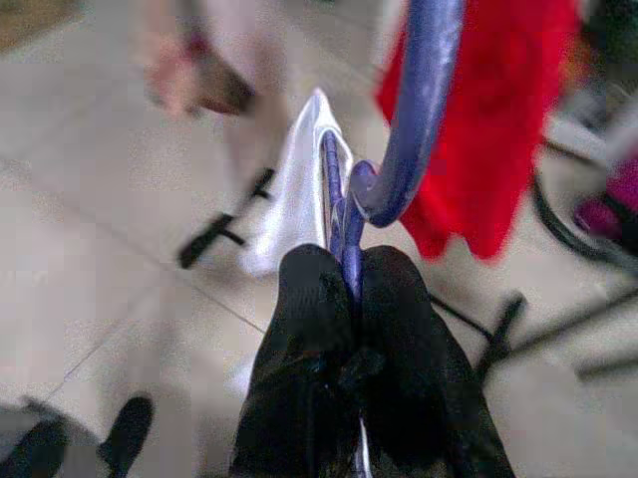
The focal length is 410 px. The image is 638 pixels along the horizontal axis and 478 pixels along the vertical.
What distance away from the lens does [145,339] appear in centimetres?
81.3

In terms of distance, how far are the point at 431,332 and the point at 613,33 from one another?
3.768 feet

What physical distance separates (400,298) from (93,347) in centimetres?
89.2

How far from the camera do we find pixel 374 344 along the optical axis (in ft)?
0.219

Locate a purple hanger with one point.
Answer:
(419, 101)

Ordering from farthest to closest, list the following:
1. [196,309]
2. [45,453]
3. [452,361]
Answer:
[196,309], [45,453], [452,361]

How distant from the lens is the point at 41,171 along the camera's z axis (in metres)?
0.997

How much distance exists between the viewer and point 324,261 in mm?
80

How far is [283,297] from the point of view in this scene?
0.074m

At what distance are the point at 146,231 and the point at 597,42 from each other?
3.736 ft

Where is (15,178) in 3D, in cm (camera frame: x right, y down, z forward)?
(-75.1, -14.1, 98.7)

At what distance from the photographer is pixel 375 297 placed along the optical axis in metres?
0.075

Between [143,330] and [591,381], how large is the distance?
3.046 feet

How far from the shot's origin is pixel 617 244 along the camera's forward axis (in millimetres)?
946

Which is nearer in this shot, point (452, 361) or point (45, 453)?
point (452, 361)

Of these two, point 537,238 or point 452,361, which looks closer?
point 452,361

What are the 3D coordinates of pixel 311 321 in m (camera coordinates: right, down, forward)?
(-0.001, 0.014, 0.066)

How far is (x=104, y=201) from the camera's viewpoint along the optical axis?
0.958 meters
